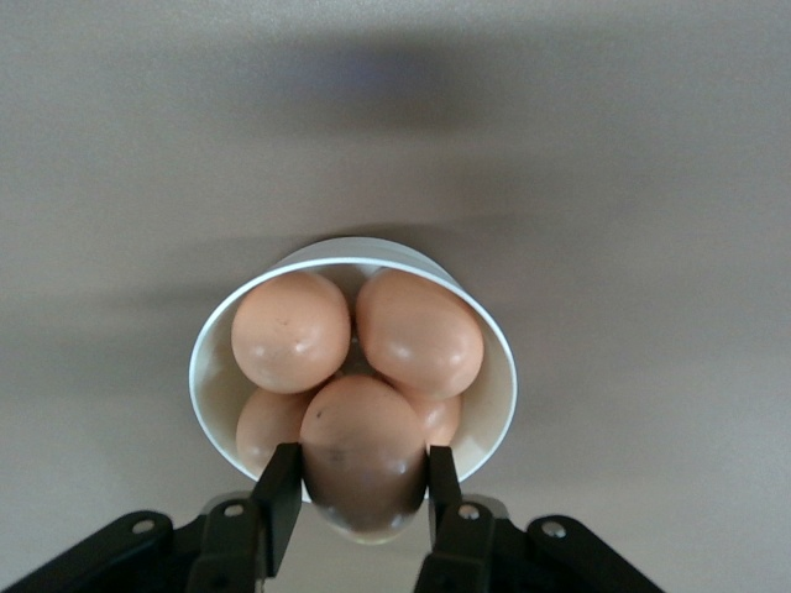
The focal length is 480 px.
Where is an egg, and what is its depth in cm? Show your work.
Pixel: (292, 324)
Endpoints: (231, 332), (350, 332)
Size in the image = 350 - 231 = 119 px
Actual size ≈ 4.1 cm
Distance = focal length × actual size / size in the image = 480 × 4.1 / 119 = 16.5 cm
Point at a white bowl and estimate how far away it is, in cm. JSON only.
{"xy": [347, 260], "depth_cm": 16.5}
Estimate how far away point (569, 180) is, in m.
0.184
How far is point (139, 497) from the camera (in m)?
0.273
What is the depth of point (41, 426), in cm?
24.5
